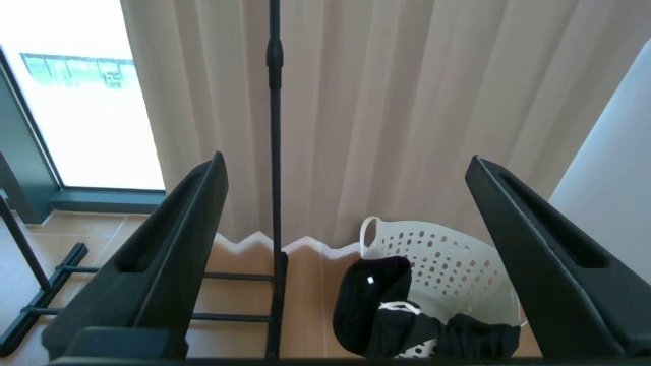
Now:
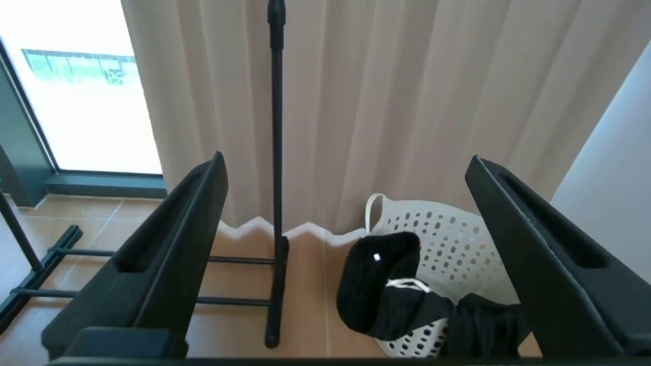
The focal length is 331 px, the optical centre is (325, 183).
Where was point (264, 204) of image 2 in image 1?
[264, 218]
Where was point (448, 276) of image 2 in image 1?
[440, 291]
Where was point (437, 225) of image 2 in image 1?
[430, 243]
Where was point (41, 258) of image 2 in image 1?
[49, 276]
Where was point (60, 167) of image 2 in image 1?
[65, 183]
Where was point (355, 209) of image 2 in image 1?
[352, 225]
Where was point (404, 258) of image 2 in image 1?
[395, 283]
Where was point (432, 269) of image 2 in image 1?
[426, 285]
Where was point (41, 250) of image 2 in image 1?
[49, 268]
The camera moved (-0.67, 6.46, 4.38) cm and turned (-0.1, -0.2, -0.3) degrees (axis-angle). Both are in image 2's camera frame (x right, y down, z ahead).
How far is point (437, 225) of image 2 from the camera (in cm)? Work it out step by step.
Same point in image 1: (430, 243)
Lens distortion: small
Without the rotation = (430, 243) rotated by (0.1, 0.2, 0.3) degrees = (431, 243)
Shift in y = 243 - 225 = 18 px
Pixels from centre = 243 - 183 = 60 px
Depth = (focal length * move down - pixels from centre * move ahead) / shift = (331 * 6.46 - 60 * 4.38) / 18 = (2138.26 - 262.8) / 18 = 1875.46 / 18 = 104.2 cm
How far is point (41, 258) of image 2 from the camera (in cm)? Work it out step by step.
Same point in image 1: (49, 276)
Lens distortion: too large to triangulate
Depth ≈ 108.9 cm
